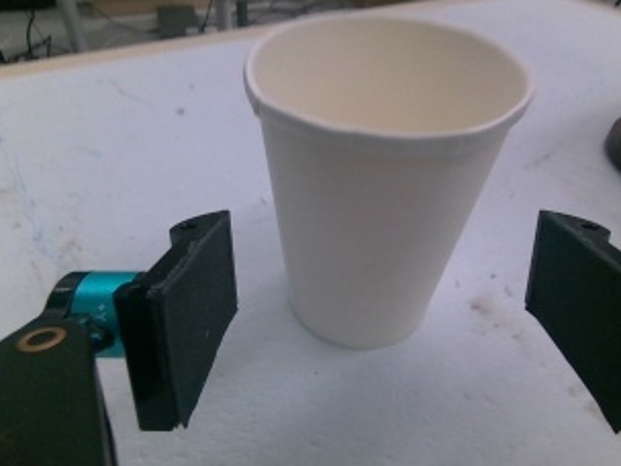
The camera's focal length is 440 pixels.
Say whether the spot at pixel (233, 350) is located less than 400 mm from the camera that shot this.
Yes.
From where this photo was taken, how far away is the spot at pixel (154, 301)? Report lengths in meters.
0.072 m.
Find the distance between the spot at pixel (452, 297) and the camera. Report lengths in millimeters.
173 mm.
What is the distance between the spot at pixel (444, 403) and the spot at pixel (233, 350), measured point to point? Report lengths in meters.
0.073 m.
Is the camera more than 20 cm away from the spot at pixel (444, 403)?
No.
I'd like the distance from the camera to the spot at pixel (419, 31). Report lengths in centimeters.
13.4 cm.
